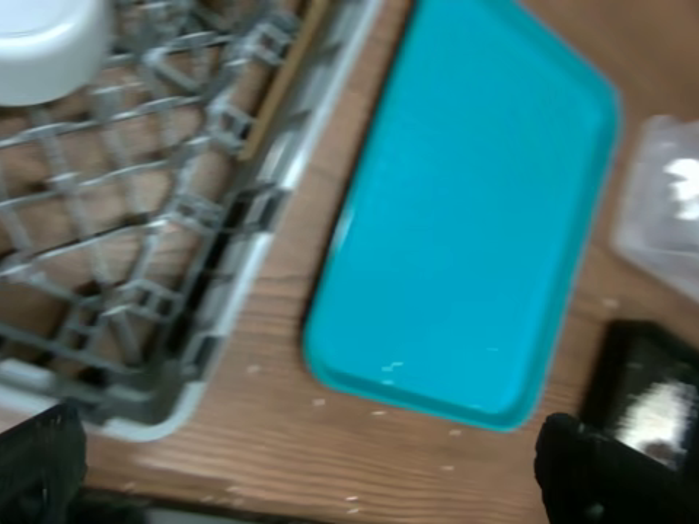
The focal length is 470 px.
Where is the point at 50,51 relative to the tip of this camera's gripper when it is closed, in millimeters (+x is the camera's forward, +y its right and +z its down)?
(125, -139, -138)

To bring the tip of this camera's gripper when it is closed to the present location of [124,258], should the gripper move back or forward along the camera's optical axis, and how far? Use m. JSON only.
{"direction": "forward", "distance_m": 0.229}

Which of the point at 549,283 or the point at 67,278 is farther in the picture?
the point at 549,283

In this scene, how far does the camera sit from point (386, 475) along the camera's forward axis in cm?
46.2

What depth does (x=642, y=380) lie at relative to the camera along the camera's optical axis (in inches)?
25.88

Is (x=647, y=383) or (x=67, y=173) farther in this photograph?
(x=647, y=383)

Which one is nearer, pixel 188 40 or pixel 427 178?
pixel 188 40

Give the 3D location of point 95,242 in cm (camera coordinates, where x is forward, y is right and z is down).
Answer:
(31.3, -17.6, -1.4)

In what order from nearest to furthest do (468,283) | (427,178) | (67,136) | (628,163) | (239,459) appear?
(67,136) → (239,459) → (427,178) → (468,283) → (628,163)

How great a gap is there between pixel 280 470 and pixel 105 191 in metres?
0.270

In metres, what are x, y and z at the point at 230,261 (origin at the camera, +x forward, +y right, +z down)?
(0.290, -0.074, 0.000)

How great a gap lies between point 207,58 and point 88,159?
113mm

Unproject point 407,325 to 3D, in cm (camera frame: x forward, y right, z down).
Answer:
(46.0, 5.4, 6.1)

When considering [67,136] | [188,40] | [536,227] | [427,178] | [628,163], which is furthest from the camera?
[628,163]

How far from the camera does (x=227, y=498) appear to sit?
0.383 m

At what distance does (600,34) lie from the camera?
1.899 ft

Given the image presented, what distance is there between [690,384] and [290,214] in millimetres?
666

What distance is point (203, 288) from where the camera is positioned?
0.333 m

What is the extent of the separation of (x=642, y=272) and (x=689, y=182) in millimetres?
133

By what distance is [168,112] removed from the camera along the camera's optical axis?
0.329m

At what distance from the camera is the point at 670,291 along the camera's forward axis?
27.01 inches

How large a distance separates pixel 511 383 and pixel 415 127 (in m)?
0.300

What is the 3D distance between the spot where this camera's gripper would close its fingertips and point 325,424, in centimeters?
34.9

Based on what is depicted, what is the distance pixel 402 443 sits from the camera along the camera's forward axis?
47.0 centimetres

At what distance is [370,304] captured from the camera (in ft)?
1.436

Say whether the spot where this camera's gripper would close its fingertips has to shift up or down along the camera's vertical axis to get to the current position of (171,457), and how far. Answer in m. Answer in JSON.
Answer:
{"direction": "down", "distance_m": 0.119}

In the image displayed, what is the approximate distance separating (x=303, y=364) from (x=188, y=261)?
0.137m
